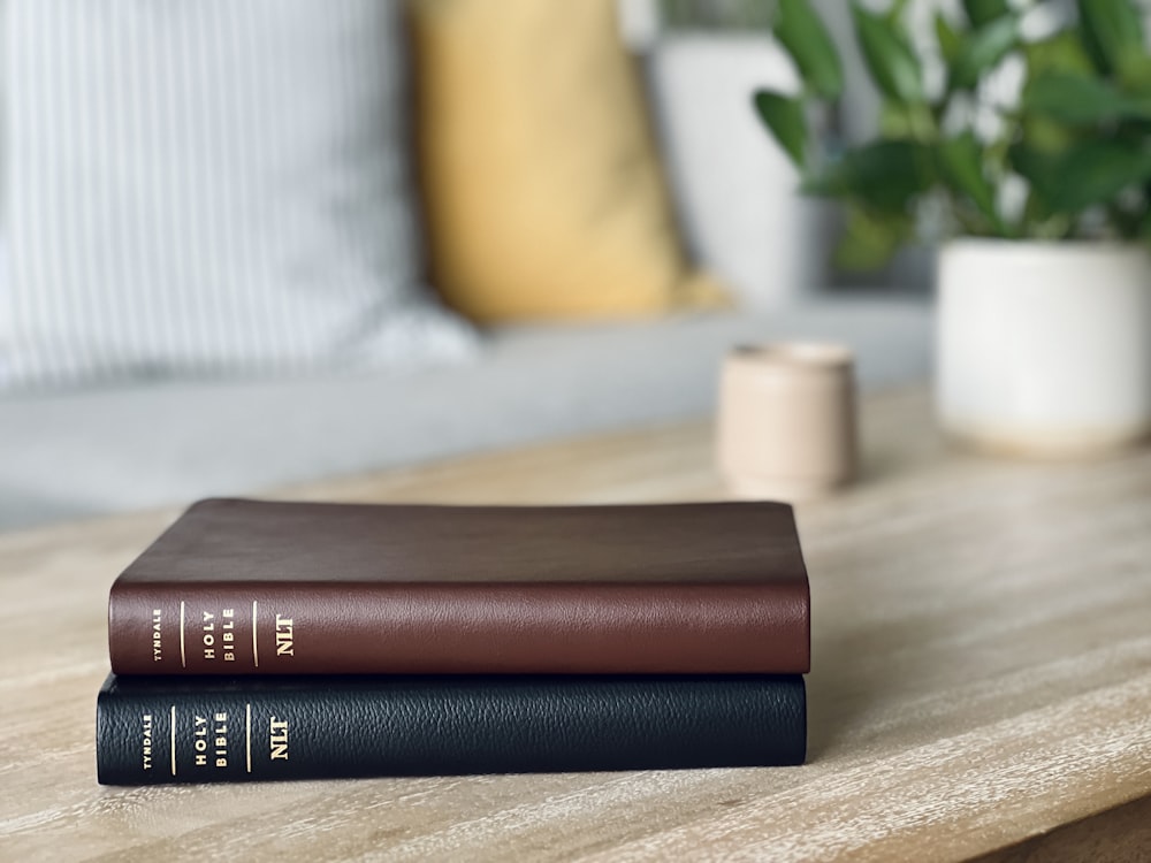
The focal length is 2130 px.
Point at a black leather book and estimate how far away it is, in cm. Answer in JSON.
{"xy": [441, 727], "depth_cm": 68.6}
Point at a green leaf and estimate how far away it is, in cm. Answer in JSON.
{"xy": [875, 176], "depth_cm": 105.3}
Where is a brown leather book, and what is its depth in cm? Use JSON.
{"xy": [465, 592], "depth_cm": 68.4}
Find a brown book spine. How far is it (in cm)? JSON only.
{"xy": [454, 627], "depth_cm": 68.2}
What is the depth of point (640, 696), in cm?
68.6
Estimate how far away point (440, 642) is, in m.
0.682
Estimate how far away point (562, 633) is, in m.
0.684
